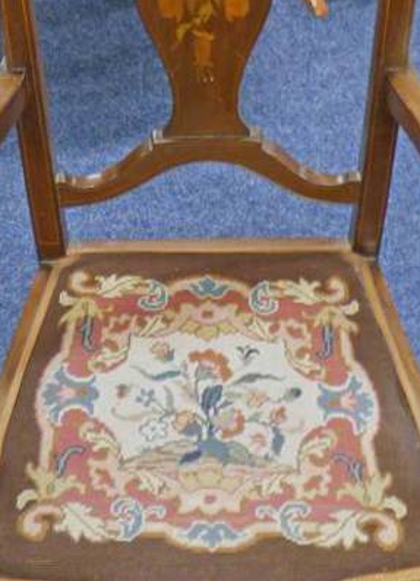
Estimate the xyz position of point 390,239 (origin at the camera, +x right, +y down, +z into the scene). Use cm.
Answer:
(35, -10, 180)

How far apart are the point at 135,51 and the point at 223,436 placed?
140cm

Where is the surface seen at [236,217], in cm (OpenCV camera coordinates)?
(5, -15, 185)

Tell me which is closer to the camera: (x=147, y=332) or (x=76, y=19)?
(x=147, y=332)

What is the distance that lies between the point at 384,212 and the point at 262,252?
0.16 meters

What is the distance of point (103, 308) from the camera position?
45.5 inches

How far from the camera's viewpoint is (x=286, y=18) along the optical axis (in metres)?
2.30

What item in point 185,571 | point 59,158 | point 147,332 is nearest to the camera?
point 185,571

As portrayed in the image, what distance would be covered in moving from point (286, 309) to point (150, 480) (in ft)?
0.93

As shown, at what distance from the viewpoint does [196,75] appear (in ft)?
3.56

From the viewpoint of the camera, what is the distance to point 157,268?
1.20 meters

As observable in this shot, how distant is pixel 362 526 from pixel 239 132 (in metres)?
0.48

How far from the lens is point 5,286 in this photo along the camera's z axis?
1726 millimetres

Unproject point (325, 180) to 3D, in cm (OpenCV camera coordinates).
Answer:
(15, -14, 117)

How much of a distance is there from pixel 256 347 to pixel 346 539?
0.26 m

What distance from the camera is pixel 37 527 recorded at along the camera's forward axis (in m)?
0.95

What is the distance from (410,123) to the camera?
984mm

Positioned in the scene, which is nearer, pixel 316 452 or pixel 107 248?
pixel 316 452

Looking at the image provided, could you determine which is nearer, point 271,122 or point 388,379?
point 388,379

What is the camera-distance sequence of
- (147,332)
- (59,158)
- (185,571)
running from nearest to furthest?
(185,571), (147,332), (59,158)

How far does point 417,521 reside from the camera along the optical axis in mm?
946

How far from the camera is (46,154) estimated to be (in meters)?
1.13

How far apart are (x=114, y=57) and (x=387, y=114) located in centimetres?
124
